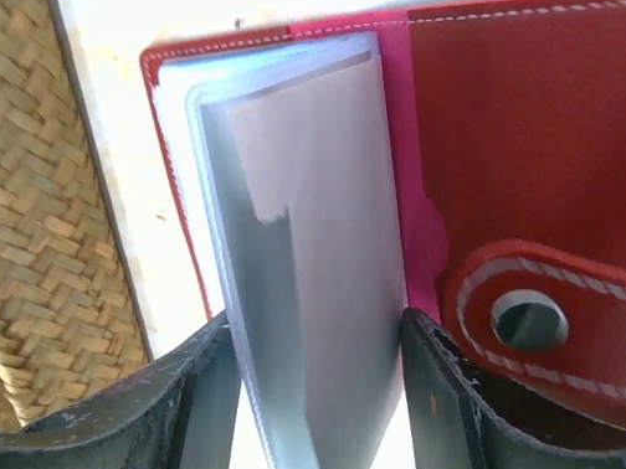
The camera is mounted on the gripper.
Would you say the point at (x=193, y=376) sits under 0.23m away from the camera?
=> yes
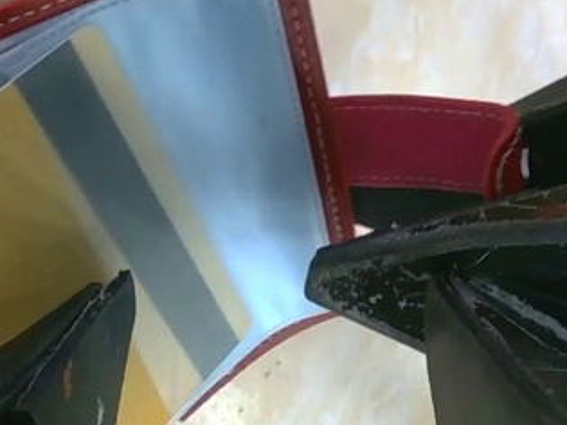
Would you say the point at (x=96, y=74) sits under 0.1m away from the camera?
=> no
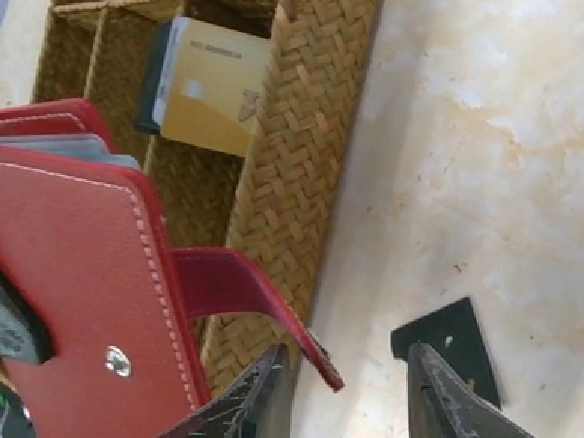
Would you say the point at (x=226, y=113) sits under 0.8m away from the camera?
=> yes
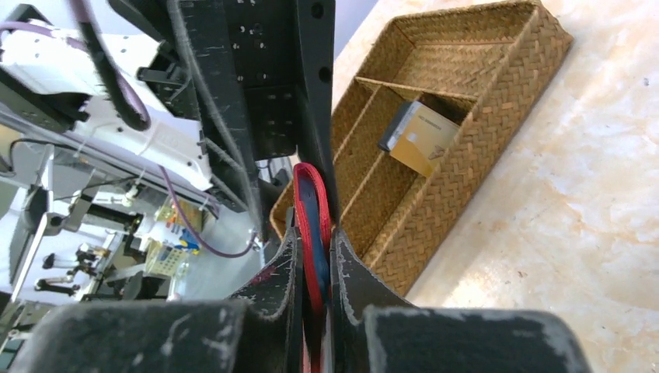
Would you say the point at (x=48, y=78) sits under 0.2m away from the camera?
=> no
